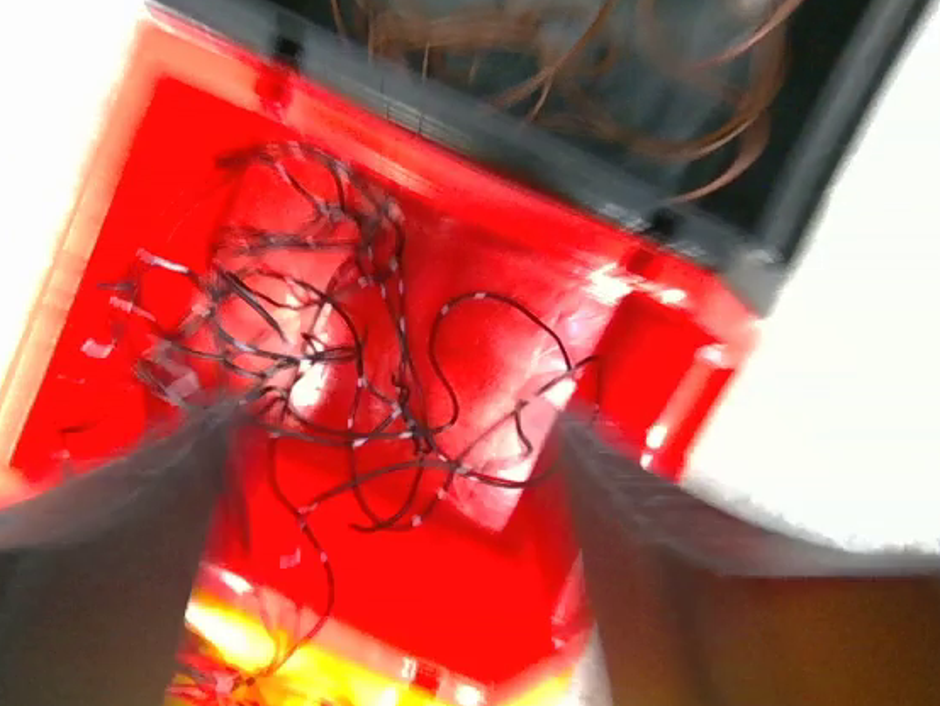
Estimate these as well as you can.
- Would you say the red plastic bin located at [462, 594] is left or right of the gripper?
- Right
